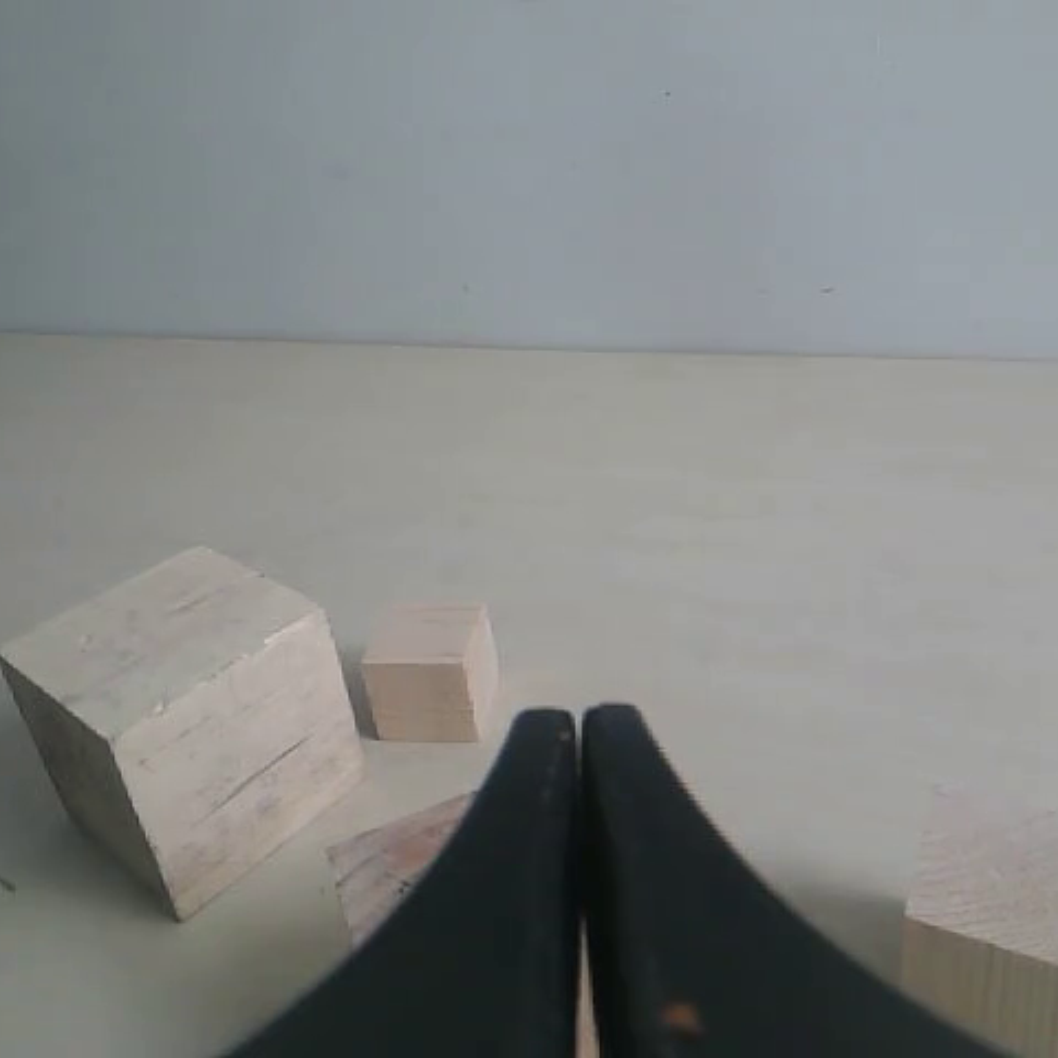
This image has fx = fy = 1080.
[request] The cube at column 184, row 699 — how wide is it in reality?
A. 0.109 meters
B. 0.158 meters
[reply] A
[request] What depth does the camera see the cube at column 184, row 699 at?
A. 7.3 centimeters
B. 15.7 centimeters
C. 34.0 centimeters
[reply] C
